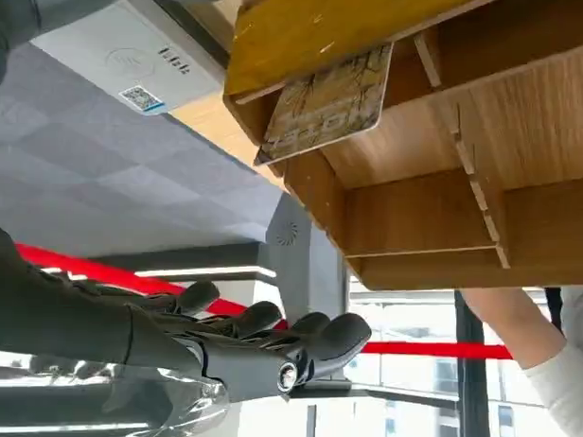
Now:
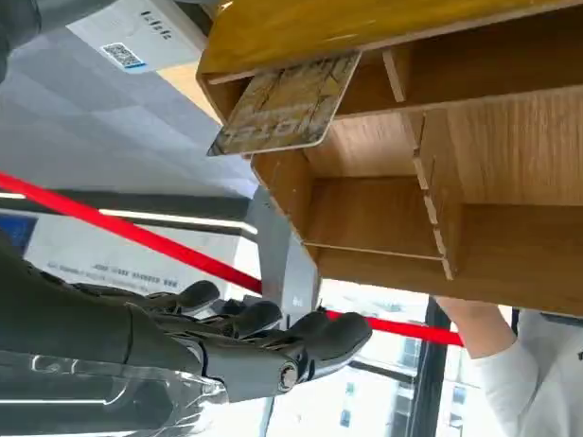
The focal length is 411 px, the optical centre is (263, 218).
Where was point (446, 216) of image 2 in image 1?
[492, 202]
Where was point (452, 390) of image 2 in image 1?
[498, 411]
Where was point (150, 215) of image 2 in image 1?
[163, 271]
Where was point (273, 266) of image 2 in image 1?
[296, 302]
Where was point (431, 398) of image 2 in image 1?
[478, 423]
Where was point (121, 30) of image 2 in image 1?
[140, 72]
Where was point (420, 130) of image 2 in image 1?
[457, 114]
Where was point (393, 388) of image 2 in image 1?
[433, 417]
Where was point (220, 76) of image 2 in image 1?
[248, 94]
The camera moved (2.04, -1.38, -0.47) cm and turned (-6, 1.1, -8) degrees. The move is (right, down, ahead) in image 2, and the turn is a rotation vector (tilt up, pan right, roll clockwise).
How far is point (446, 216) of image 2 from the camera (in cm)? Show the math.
Same point in image 1: (492, 202)
Lens distortion: small
Without the rotation = (492, 202) rotated by (6, -1.1, 8) degrees = (486, 191)
Shift in x = 486 - 446 = 40 px
Pixels from centre = 486 - 263 = 223 px
Depth = (focal length * move right - pixels from centre * move ahead) / shift = (411 * 2.04 - 223 * (-0.47)) / 40 = (838.44 - (-104.81)) / 40 = 943.25 / 40 = 23.6 cm
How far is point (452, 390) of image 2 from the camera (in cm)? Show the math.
Same point in image 1: (498, 411)
Lens distortion: small
Without the rotation = (498, 411) rotated by (6, -1.1, 8) degrees = (453, 387)
Shift in y = 387 - 390 = -3 px, too small to triangulate
Depth by eye ≈ 318.9 cm
